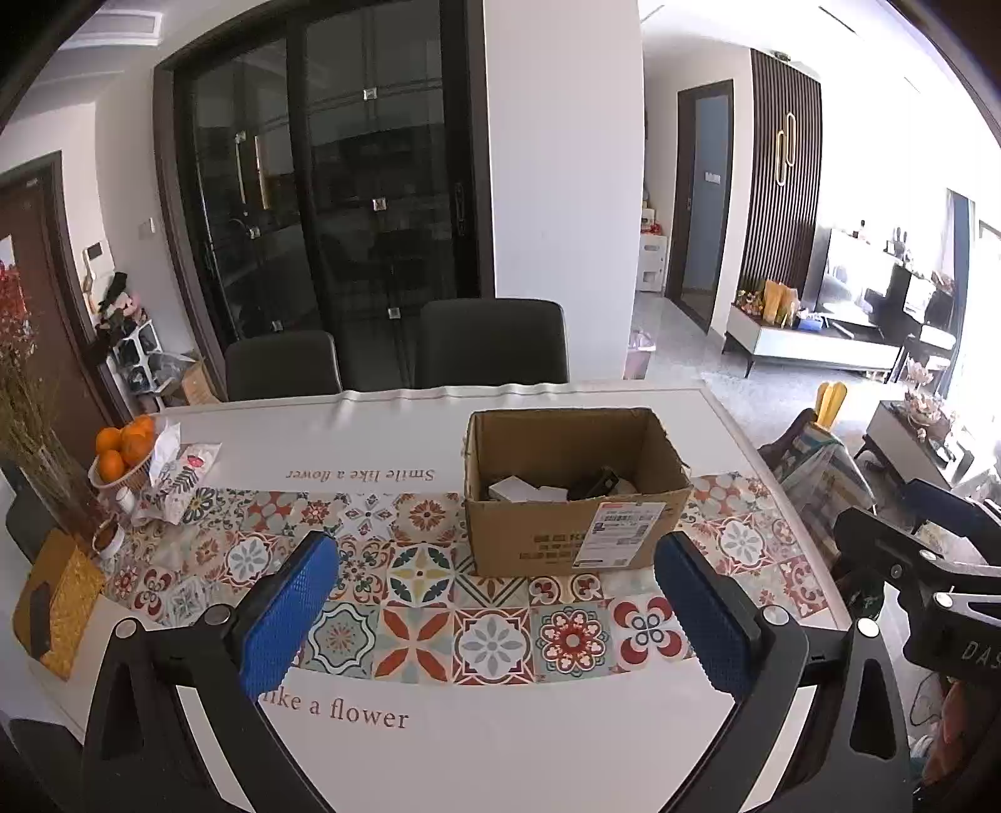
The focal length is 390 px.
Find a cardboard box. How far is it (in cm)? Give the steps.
Position in the image: (547, 447)
Edges: (575, 409), (580, 571)
Apparent size = sqrt((580 - 575)^2 + (571 - 409)^2) = 162 px
Real size: about 20.0 cm
Distance = focal length * real size / apparent size = 390 * 20.0 / 162 = 48.1 cm
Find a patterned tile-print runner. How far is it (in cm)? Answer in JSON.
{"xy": [408, 613], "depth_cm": 41.3}
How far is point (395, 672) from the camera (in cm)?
35.3
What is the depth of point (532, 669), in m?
0.356
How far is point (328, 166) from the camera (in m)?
1.213
